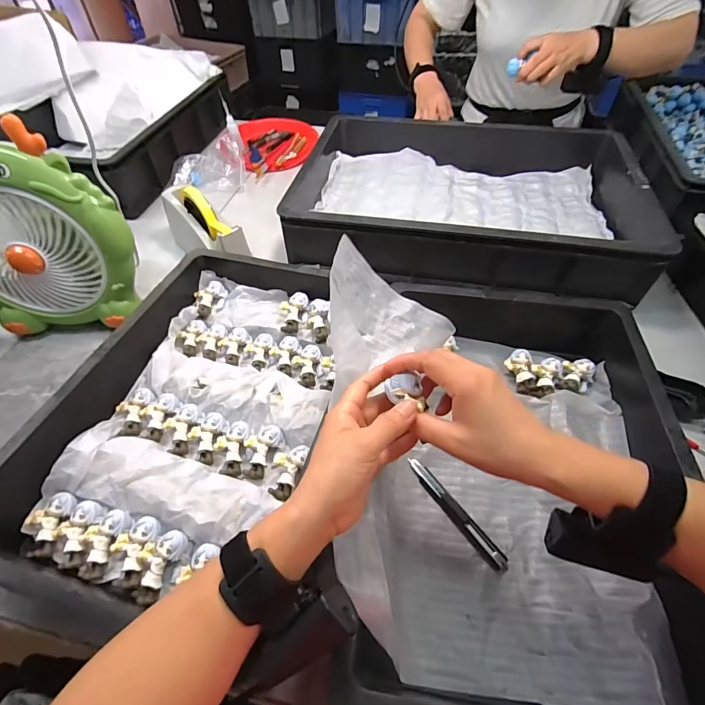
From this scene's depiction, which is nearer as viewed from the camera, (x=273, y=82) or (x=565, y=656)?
(x=565, y=656)

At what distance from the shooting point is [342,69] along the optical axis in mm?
1937

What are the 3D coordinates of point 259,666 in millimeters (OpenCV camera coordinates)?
(-65, 221, 270)

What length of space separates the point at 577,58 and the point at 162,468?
0.90 m

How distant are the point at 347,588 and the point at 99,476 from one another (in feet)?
1.00

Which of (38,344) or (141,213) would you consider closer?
(38,344)

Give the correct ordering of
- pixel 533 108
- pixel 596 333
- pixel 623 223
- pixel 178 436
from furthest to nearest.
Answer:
pixel 533 108 → pixel 623 223 → pixel 596 333 → pixel 178 436

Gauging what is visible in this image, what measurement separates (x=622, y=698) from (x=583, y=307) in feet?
1.35

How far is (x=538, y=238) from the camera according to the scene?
0.54 metres

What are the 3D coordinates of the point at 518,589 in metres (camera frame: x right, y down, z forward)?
(0.164, 0.234, 0.380)

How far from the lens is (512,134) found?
81.5cm

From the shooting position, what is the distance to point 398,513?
0.42 metres

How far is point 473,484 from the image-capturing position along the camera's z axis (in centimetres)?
44.4

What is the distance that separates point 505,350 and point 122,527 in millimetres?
519

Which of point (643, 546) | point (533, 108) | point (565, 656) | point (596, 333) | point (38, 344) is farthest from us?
point (533, 108)

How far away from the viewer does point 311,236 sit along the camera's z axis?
0.66 meters

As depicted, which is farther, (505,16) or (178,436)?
(505,16)

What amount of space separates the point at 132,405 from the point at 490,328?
0.55 m

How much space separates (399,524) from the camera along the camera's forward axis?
408 millimetres

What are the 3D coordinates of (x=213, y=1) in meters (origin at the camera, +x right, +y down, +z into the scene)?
(-0.690, -1.740, 1.906)

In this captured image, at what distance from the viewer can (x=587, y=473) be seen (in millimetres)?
265

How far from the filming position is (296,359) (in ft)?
1.73

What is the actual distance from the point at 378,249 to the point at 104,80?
0.96 meters
